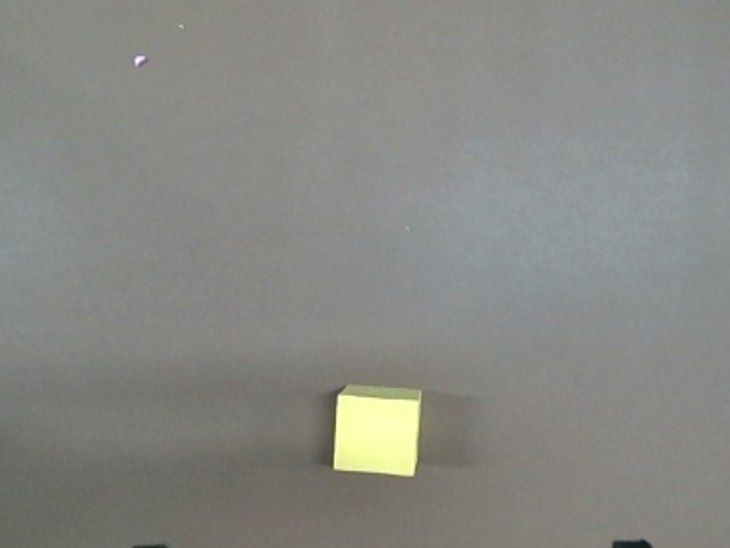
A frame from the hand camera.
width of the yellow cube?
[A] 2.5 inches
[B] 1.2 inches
[A] 2.5 inches
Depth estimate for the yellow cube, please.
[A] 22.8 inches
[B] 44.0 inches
[A] 22.8 inches
